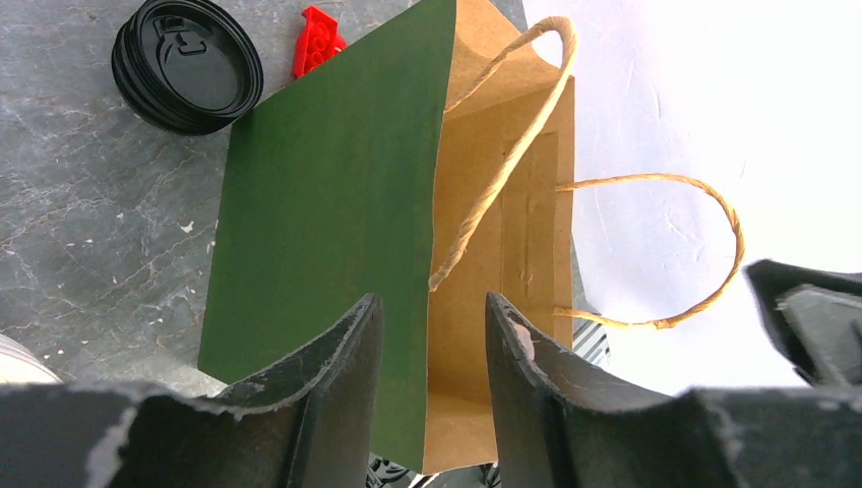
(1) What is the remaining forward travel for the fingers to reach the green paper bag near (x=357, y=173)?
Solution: 3.6 inches
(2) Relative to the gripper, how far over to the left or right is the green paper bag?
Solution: 1.5 inches to the left
